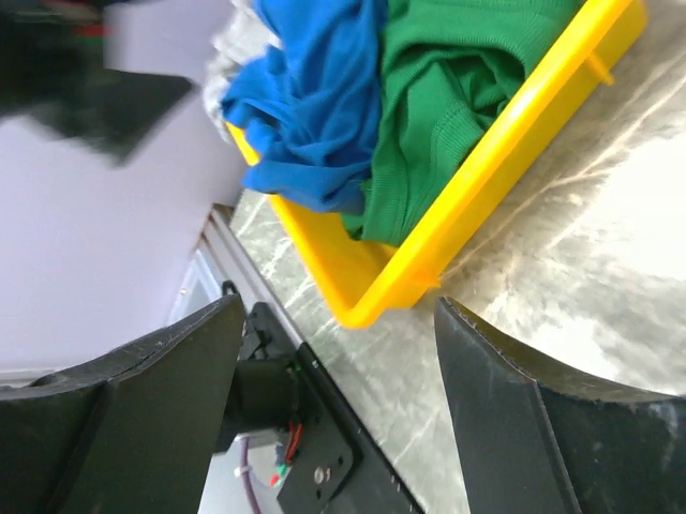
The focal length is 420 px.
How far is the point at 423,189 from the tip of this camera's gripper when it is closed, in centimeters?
13.9

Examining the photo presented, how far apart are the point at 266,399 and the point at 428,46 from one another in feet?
0.944

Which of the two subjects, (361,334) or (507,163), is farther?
(361,334)

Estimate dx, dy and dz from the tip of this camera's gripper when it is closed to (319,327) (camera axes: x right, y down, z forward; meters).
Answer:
(-0.023, 0.047, 0.234)

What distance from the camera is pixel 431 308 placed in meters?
0.296

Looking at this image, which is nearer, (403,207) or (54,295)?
(403,207)

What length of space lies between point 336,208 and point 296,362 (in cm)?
16.4

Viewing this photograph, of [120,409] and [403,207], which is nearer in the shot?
[120,409]

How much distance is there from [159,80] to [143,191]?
0.273 meters

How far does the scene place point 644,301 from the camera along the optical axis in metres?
0.204

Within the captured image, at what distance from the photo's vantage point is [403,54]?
252 mm

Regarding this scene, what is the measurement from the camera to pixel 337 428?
1.097 feet

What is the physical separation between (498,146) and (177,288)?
540mm

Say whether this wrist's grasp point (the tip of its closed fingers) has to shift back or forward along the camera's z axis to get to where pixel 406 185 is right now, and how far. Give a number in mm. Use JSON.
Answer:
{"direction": "forward", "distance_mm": 123}

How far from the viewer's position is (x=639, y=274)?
20.7 centimetres

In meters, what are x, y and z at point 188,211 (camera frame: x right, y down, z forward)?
(-0.219, -0.058, 0.566)

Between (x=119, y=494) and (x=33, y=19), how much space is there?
0.628 ft

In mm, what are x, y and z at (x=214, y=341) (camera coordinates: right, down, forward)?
(-39, 25, 121)

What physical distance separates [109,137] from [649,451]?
0.282 metres

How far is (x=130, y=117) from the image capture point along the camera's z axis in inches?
10.12

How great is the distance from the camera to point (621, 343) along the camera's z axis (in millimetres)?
208

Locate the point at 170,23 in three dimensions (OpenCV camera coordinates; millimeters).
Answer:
(-189, -244, 439)

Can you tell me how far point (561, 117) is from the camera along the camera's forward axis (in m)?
0.229

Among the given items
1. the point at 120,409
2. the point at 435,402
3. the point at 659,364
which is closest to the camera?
the point at 120,409

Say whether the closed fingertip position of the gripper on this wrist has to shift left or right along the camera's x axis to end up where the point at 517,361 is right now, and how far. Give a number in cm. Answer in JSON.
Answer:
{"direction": "right", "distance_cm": 4.0}

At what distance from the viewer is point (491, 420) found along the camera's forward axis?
3.49 inches

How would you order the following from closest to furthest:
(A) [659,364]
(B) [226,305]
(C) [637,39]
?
(B) [226,305] < (A) [659,364] < (C) [637,39]
